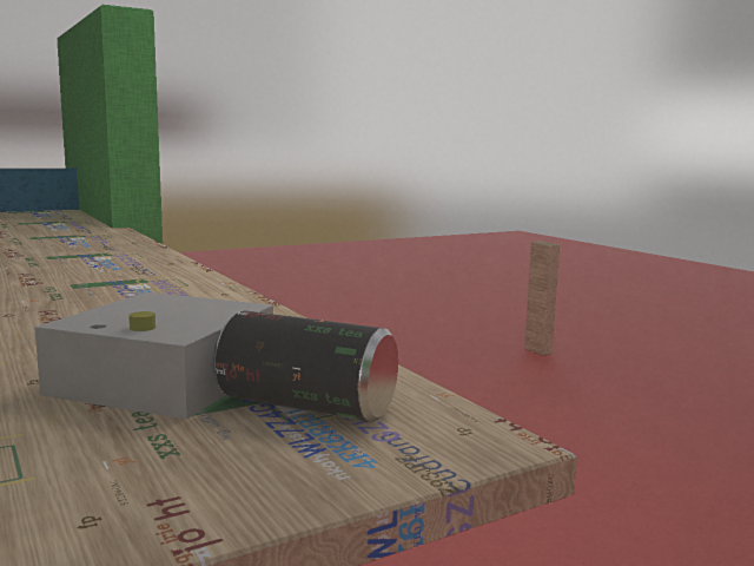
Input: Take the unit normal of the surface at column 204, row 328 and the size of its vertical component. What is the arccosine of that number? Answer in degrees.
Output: Around 1°
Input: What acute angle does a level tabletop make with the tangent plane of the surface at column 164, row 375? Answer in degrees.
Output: Around 90°
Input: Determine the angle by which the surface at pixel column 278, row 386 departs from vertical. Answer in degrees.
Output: Around 13°
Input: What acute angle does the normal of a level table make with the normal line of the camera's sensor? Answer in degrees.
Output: Around 79°
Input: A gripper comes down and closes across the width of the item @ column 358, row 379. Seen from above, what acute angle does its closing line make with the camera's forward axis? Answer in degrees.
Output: Around 22°
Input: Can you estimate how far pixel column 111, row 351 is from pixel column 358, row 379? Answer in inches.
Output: Around 7 in
